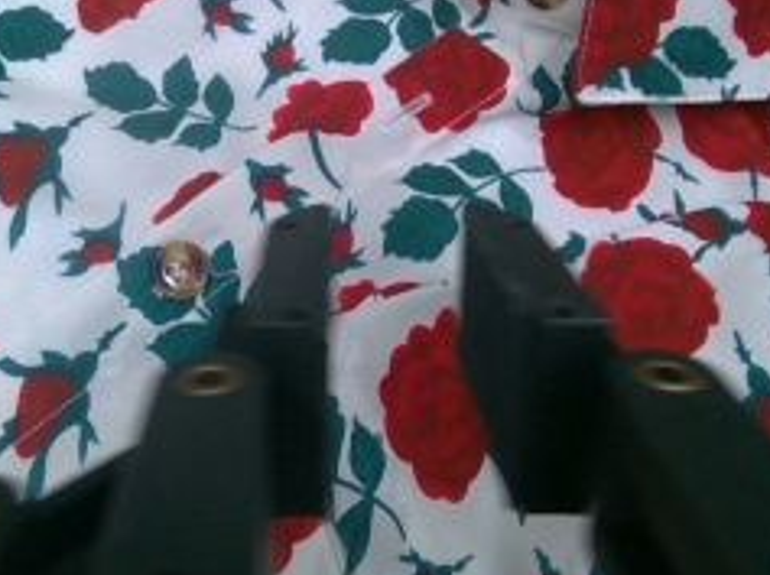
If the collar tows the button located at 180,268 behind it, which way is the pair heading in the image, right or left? right
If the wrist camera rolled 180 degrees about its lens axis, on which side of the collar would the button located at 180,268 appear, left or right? right
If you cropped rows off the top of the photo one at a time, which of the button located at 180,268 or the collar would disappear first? the collar
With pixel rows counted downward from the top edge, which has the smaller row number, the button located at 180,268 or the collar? the collar
